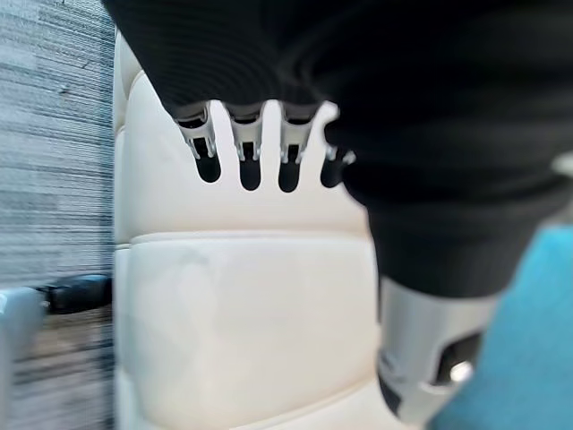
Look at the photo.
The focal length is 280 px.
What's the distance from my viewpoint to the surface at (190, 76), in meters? 0.077m or so.
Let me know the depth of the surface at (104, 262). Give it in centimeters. It's about 54.1cm away.
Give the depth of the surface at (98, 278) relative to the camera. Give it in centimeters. 53.2cm, roughly.
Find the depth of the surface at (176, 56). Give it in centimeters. Estimated at 7.0cm.
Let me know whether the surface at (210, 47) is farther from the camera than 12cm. No.
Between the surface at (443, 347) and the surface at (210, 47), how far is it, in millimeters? Best guess: 86mm.
